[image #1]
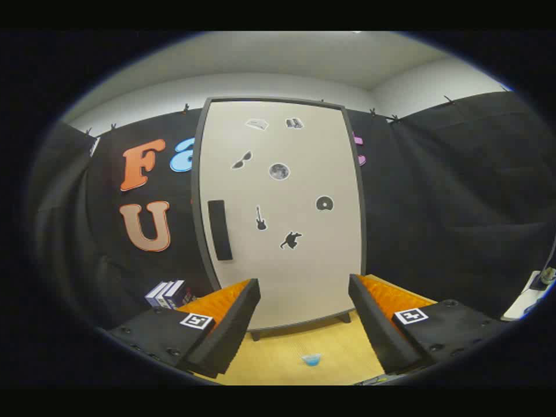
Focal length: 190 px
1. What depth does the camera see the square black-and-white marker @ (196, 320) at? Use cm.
about 7.1 cm
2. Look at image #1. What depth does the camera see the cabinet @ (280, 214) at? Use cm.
about 36.6 cm
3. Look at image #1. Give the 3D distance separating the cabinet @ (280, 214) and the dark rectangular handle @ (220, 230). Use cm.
about 11.8 cm
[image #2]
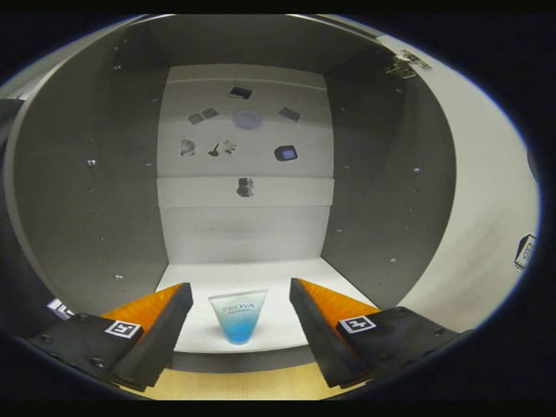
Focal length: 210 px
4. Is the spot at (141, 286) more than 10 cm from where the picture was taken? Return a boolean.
true
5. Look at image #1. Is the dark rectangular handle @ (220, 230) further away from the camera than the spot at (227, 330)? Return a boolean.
true
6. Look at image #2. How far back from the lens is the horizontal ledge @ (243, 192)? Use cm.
about 42.3 cm
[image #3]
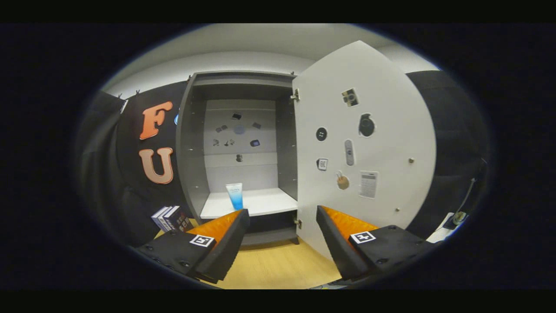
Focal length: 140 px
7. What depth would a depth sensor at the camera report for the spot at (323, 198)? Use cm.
about 38.9 cm
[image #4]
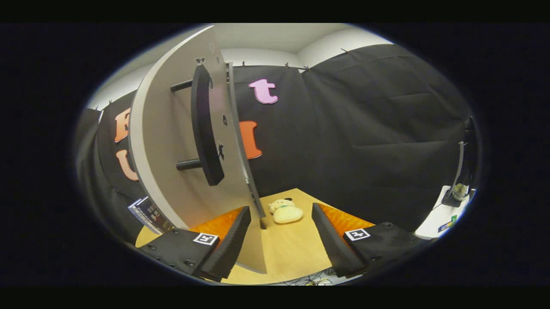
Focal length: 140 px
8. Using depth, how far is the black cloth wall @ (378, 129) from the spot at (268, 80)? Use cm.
about 85.1 cm
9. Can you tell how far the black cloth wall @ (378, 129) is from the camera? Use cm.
about 67.4 cm
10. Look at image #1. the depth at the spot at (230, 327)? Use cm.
about 7.7 cm
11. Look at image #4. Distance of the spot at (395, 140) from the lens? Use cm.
about 59.8 cm
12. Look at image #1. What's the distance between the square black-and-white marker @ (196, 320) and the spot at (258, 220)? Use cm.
about 28.7 cm
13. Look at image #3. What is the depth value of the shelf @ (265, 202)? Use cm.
about 59.4 cm
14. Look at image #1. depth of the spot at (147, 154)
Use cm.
about 77.4 cm
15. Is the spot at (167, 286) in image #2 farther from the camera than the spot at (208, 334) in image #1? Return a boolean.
true
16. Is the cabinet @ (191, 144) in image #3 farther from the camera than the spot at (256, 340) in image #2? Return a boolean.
true
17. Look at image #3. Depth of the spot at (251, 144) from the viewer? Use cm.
about 72.4 cm
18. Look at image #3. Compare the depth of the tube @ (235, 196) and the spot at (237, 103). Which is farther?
the spot at (237, 103)
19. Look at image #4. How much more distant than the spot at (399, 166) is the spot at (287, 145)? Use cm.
about 37.5 cm
